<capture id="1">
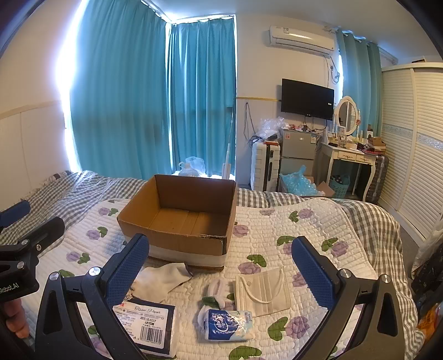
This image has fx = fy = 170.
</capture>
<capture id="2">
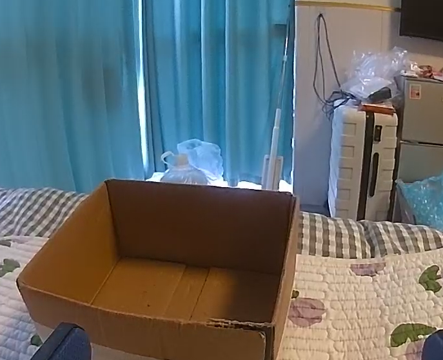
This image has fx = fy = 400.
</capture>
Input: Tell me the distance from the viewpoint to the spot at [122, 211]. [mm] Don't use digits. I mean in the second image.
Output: four hundred fifty-five millimetres
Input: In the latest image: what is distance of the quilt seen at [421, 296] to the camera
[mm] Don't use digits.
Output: three hundred ninety-five millimetres
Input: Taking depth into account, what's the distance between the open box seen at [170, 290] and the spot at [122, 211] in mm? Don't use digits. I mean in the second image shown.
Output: one hundred six millimetres
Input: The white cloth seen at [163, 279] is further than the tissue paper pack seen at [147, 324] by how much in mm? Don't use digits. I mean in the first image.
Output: ninety-seven millimetres
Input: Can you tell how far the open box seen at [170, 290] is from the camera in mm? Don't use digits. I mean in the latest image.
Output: four hundred thirty-five millimetres
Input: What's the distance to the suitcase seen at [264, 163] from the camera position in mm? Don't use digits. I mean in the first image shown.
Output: one thousand seven hundred eighty millimetres
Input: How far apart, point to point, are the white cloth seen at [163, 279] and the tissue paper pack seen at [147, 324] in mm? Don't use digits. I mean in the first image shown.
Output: one hundred millimetres
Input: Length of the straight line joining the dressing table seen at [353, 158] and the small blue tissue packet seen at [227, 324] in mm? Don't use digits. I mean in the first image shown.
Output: two thousand ninety-five millimetres
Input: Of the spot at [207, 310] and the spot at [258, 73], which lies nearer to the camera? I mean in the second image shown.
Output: the spot at [207, 310]
